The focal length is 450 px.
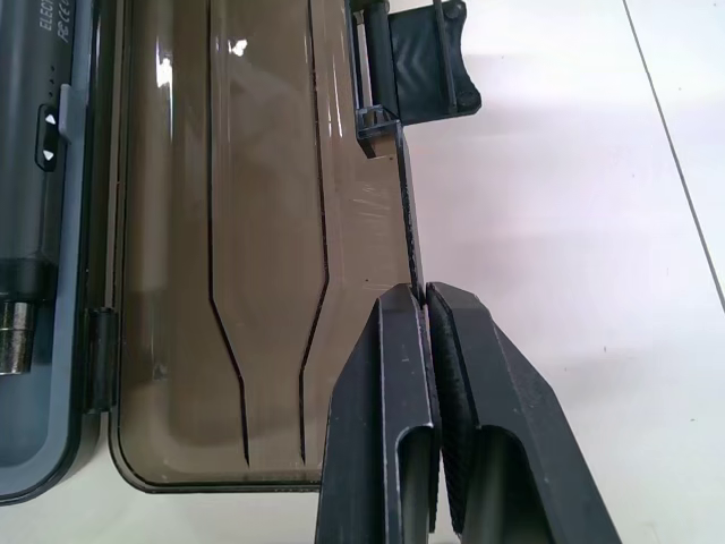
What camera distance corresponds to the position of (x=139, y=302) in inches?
5.34

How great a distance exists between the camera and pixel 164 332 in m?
0.135

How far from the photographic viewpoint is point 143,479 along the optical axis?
0.123 metres

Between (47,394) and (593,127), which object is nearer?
(47,394)

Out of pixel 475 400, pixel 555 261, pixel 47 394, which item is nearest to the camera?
pixel 475 400

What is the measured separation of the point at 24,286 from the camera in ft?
0.391

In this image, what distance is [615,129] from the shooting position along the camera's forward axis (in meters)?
0.191

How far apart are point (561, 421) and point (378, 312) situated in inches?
1.33

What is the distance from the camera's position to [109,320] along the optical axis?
127 millimetres

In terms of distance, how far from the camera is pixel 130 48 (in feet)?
0.485

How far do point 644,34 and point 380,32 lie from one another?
168mm

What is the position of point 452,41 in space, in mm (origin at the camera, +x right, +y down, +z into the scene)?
(25, -59, 115)

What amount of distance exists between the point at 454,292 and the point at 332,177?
67mm

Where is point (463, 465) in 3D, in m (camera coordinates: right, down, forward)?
(0.015, 0.027, 0.062)

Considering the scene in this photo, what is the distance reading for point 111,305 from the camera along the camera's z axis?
0.432ft

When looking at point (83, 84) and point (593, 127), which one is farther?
point (593, 127)

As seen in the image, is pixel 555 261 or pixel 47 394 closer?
pixel 47 394

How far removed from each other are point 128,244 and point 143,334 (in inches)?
1.13

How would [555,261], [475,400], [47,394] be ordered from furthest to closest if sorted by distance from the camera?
1. [555,261]
2. [47,394]
3. [475,400]

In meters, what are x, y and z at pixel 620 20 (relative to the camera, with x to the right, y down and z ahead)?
(0.124, -0.118, 0.208)

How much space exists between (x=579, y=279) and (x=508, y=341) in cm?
11.3

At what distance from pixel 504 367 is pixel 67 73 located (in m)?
0.158

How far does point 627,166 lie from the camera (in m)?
0.188
